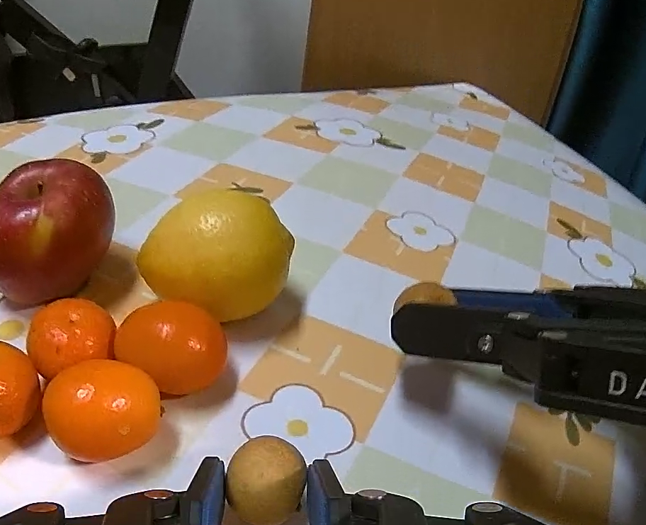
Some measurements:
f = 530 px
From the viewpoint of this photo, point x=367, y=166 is 38.3 cm away.
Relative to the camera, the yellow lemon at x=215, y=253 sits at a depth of 20.4 cm.
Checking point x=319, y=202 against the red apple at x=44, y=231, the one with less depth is the red apple at x=44, y=231.
